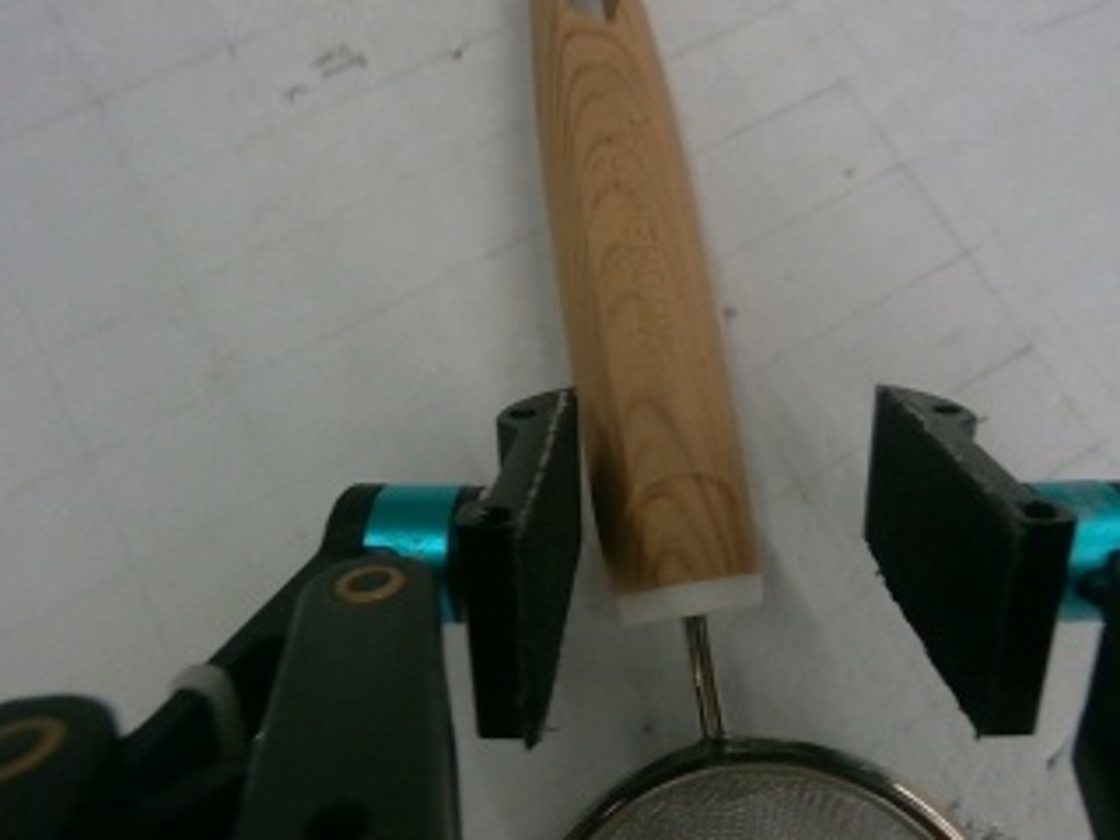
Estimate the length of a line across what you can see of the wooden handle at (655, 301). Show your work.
Physical size ≈ 2.2 cm
Endpoints: (563, 316), (712, 293)
Apparent size = √((712 - 563)² + (316 - 293)²) = 151 px
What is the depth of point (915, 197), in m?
0.14
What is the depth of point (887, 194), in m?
0.14
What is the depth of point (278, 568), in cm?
11.5
